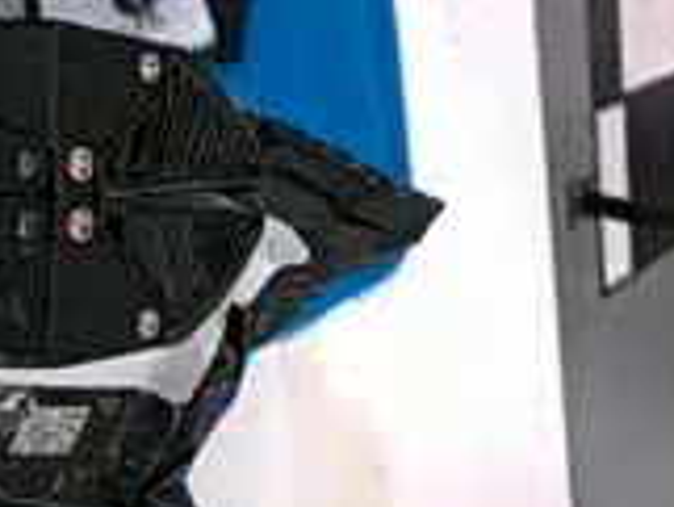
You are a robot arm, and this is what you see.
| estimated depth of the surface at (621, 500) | 88.8 in |
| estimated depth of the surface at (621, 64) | 73.7 in |
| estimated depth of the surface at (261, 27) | 14.6 in |
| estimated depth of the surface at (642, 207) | 68.3 in |
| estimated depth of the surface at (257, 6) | 14.5 in |
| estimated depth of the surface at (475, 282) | 20.7 in |
